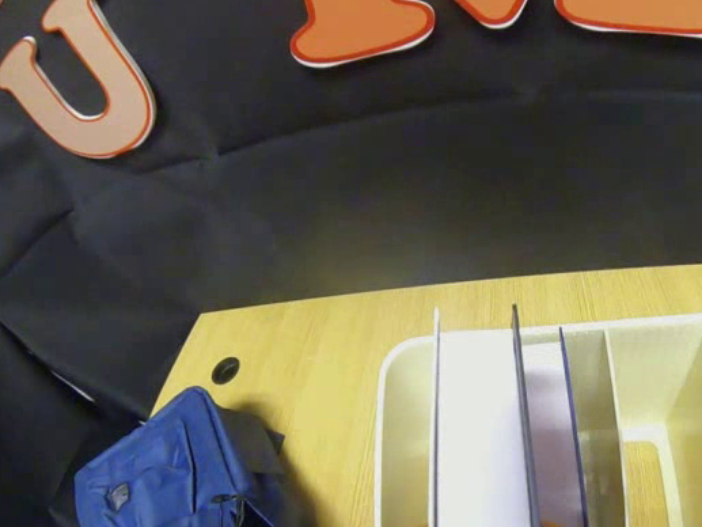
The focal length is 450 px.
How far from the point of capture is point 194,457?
399mm

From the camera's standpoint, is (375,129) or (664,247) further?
(664,247)

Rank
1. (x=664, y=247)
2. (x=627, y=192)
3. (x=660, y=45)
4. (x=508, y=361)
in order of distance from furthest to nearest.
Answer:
1. (x=664, y=247)
2. (x=627, y=192)
3. (x=660, y=45)
4. (x=508, y=361)

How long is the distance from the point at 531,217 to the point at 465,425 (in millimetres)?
387

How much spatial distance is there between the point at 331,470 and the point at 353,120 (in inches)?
17.10

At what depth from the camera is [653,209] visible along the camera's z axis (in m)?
0.417

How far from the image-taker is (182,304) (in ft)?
2.586

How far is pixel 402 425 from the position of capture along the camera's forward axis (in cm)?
35.1

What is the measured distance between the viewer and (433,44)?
1.058ft

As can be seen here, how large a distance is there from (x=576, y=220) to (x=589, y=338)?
0.230m

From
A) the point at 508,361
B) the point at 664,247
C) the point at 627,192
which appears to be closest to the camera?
the point at 508,361

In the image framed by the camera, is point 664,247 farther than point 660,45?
Yes

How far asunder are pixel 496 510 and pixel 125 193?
23.93 inches

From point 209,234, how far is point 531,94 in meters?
0.451

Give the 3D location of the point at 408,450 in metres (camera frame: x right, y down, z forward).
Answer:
(0.045, 0.186, 0.352)

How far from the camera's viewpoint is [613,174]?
0.391 meters

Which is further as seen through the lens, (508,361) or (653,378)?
(653,378)

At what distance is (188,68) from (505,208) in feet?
1.266

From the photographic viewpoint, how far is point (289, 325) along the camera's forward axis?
684 mm

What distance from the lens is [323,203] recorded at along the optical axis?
1.683ft

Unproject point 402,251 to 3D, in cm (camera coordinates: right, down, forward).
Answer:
(6.6, -1.7, 56.8)

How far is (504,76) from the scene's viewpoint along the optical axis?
0.334 meters

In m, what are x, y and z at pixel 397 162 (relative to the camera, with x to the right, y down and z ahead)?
(0.042, -0.119, 0.443)
